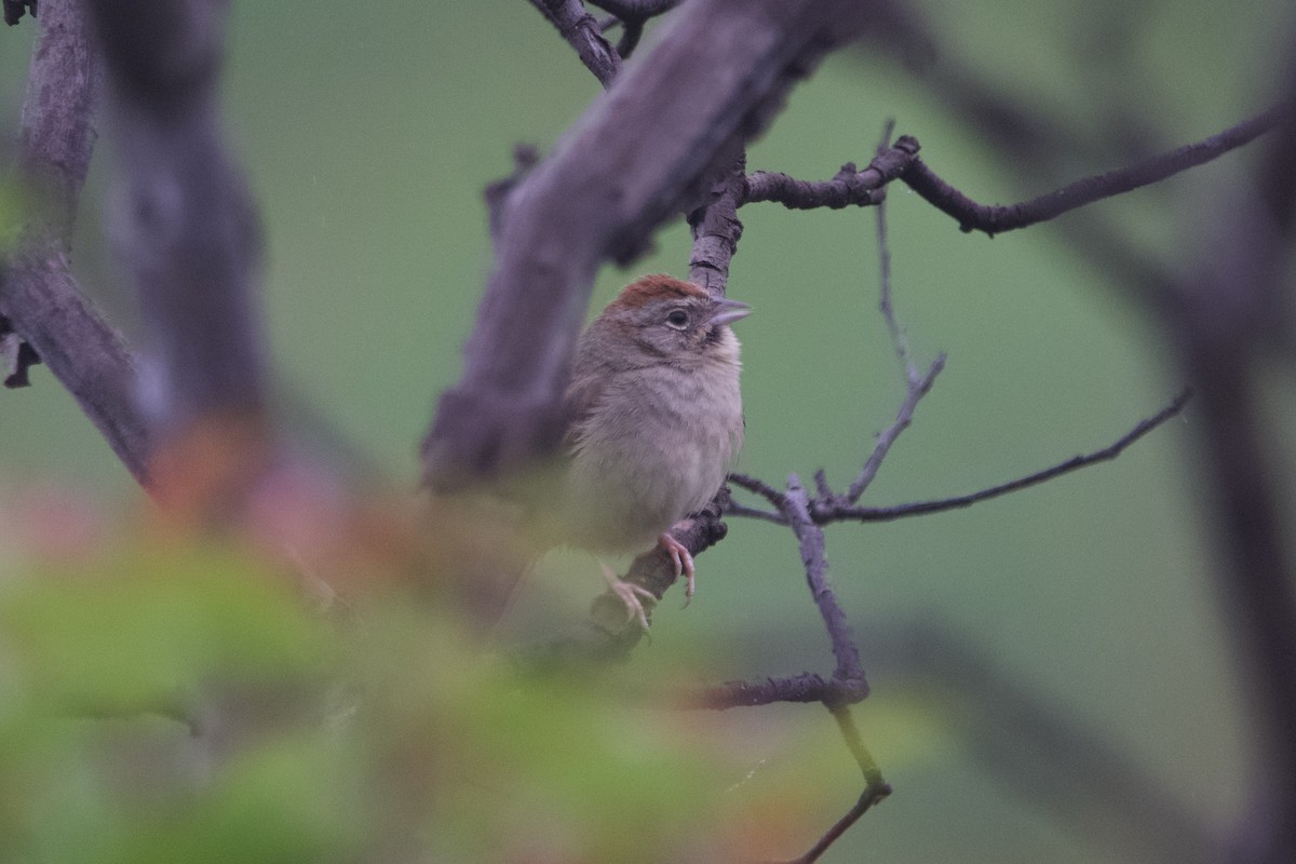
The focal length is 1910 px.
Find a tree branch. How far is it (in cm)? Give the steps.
Pixel: (999, 489)
Opposite edges: (821, 524), (1191, 394)
Size in pixels = √((1191 - 821)² + (524 - 394)²) = 392 px
Actual size ≈ 10.6 cm
Depth = focal length × actual size / size in pixels = 1910 × 10.6 / 392 = 51.6 cm
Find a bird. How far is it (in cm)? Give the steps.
Pixel: (649, 423)
Opposite edges: (629, 621), (680, 281)
Size in pixels = √((680 - 629)² + (621 - 281)²) = 344 px
Actual size ≈ 10.8 cm
Depth = focal length × actual size / size in pixels = 1910 × 10.8 / 344 = 60.0 cm
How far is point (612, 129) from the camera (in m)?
0.365
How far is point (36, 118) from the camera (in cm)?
47.9
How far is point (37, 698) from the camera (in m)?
0.318
